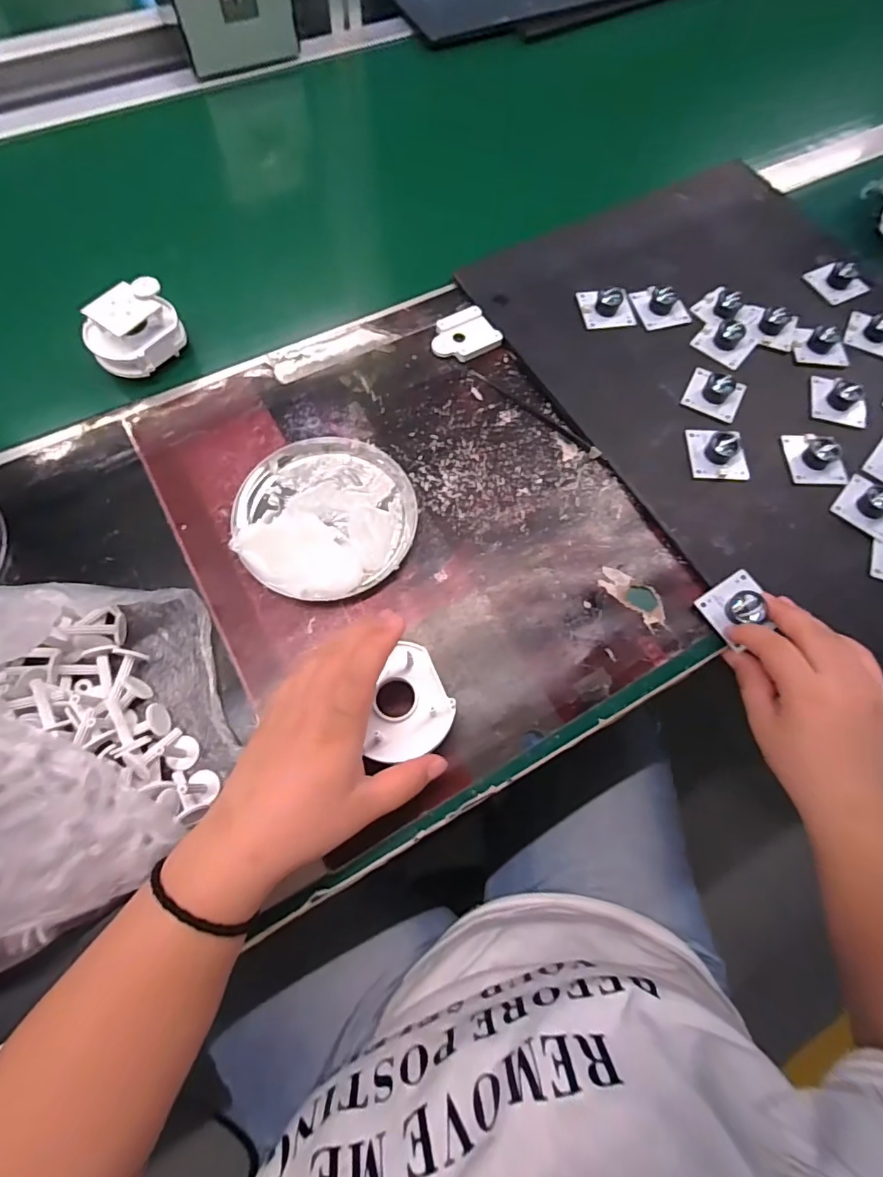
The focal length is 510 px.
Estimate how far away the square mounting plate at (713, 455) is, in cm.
39.2
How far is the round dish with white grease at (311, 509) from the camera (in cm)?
37.0
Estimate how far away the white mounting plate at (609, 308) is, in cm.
44.6
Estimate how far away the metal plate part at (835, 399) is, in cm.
41.8
